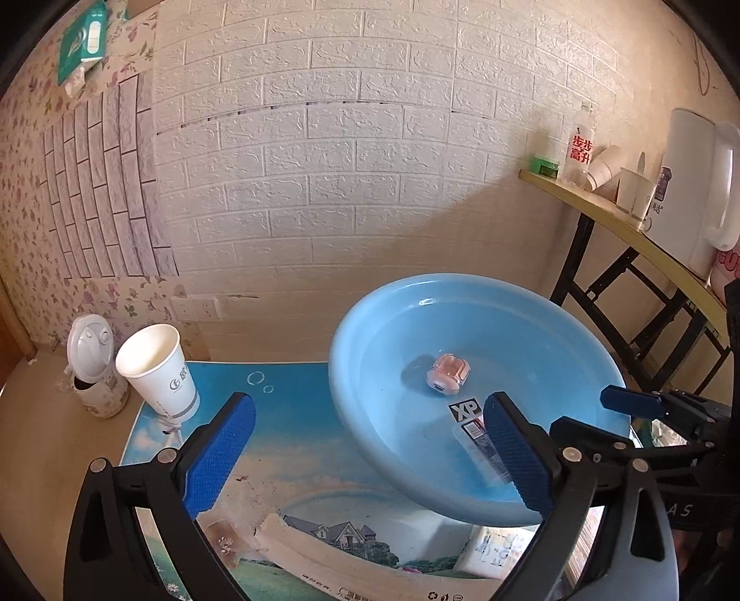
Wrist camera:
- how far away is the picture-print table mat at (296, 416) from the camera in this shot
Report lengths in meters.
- 0.253 m.
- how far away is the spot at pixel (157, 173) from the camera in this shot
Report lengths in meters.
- 0.485 m.
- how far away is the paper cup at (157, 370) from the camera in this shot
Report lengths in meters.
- 0.184 m.
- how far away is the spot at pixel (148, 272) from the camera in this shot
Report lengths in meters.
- 0.645 m.
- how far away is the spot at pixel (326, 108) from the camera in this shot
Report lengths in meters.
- 0.458 m.
